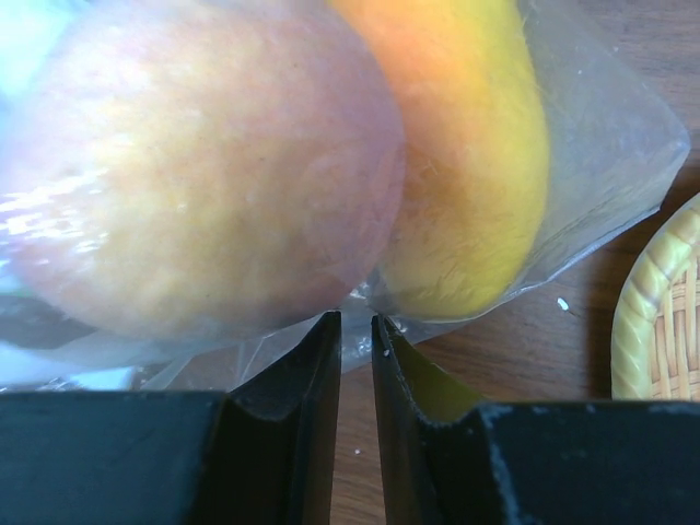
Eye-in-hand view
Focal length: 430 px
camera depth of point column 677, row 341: 135 mm
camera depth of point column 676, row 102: 134 mm
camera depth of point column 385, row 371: 99 mm
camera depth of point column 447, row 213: 106 mm
